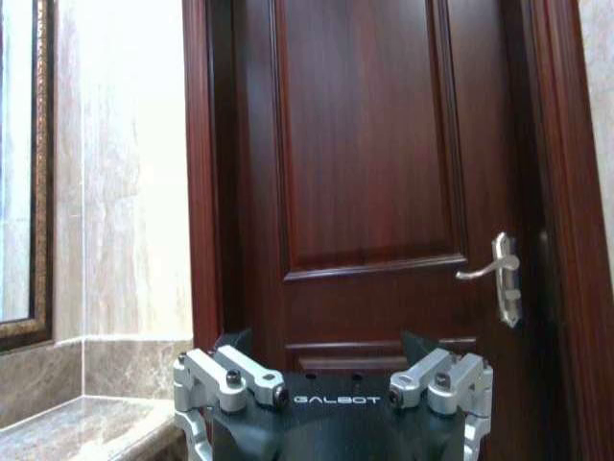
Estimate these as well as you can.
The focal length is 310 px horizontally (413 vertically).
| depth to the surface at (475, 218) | 67.6 centimetres |
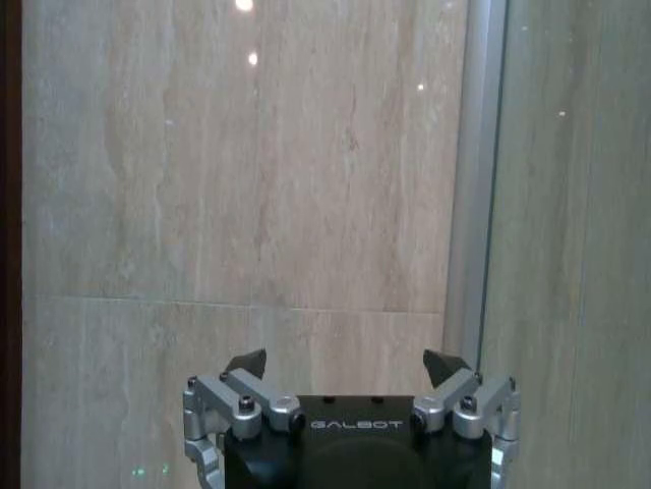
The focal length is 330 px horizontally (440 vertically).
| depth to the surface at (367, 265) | 39.3 centimetres |
